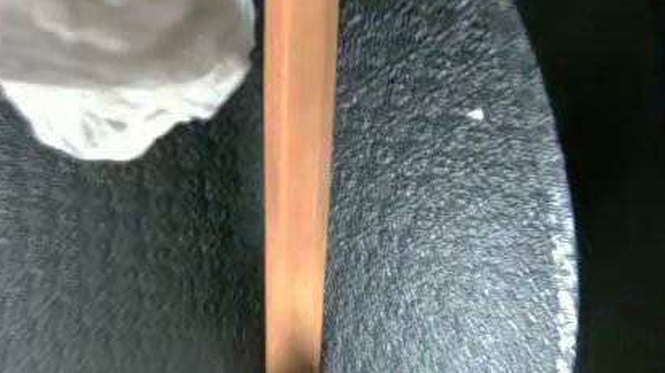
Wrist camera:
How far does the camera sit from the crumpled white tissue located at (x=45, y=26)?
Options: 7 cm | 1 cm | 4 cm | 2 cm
7 cm
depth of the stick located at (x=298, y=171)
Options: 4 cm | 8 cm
8 cm
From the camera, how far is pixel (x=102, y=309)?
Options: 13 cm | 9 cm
9 cm
